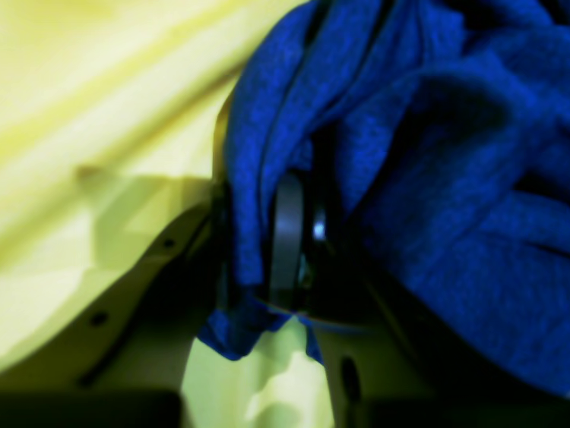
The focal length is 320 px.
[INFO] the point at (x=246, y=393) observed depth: 15.2cm
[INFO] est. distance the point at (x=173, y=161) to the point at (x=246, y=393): 11.3cm
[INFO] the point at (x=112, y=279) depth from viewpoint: 11.5cm
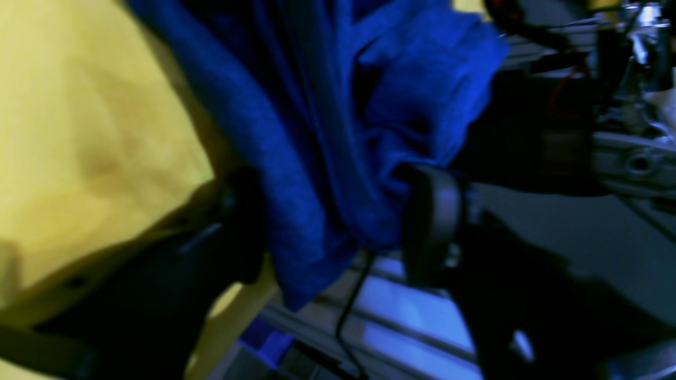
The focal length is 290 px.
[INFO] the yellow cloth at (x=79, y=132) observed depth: 6.5cm
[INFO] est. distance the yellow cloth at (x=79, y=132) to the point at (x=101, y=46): 2.0cm
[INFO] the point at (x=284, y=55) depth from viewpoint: 8.7cm
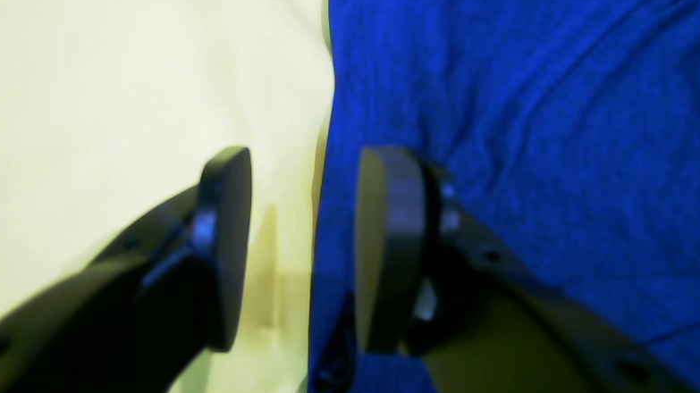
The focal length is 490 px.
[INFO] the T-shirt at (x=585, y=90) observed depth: 24.6cm
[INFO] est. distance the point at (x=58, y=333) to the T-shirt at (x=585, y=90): 25.0cm
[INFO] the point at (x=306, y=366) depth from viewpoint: 18.4cm
